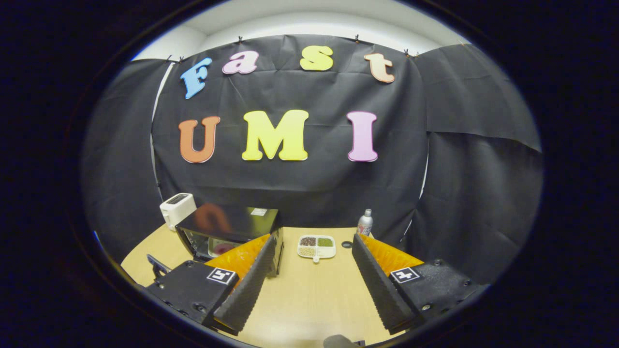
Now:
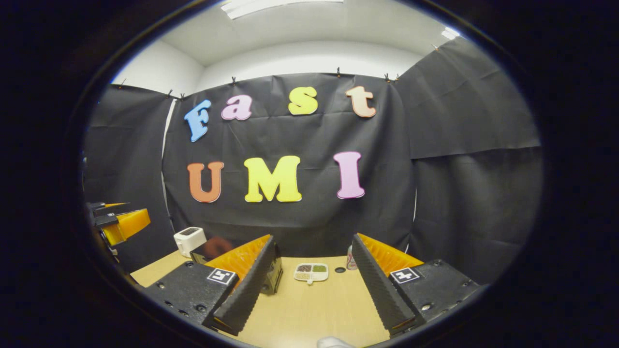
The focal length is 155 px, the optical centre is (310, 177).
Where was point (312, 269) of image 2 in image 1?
[317, 243]
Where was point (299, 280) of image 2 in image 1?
[303, 256]
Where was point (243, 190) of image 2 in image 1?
[240, 147]
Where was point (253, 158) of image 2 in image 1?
[254, 111]
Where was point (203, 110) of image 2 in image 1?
[202, 67]
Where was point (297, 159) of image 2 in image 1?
[305, 114]
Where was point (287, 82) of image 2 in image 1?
[300, 40]
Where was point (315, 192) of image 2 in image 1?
[323, 151]
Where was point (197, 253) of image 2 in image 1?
[187, 227]
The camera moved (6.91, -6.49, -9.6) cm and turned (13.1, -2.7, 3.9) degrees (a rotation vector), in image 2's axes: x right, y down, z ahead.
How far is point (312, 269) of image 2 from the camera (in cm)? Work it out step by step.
In image 1: (317, 243)
Lens distortion: too large to triangulate
Estimated depth ≈ 60.0 cm
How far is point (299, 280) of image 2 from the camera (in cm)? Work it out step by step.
In image 1: (303, 256)
Lens distortion: too large to triangulate
Estimated depth ≈ 52.3 cm
